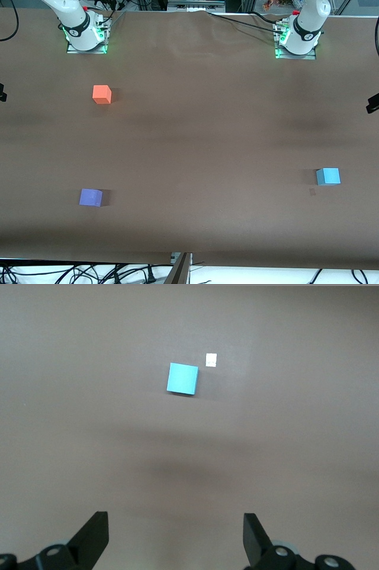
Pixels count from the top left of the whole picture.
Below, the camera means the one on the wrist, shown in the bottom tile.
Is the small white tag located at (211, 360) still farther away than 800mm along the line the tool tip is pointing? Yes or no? no
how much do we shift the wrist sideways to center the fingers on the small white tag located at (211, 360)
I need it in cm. The lateral move that lines the hand up with the small white tag located at (211, 360) is 5.6cm to the right.
